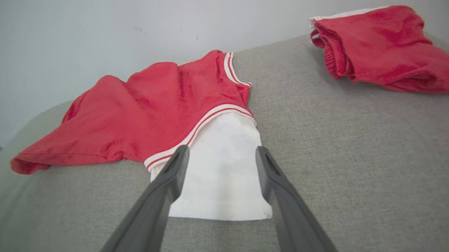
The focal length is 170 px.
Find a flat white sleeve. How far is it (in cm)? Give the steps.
Location: (221, 181)
Opposite edges: (220, 220), (227, 112)
Span in pixels = √((227 − 220)² + (220 − 112)²) = 108 px
Actual span ≈ 10.8 cm
Depth = focal length × actual span ÷ span in pixels = 170 × 10.8 ÷ 108 = 17.0 cm
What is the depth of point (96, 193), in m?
0.24
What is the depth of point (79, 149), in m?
0.25
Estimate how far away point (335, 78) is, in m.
0.23
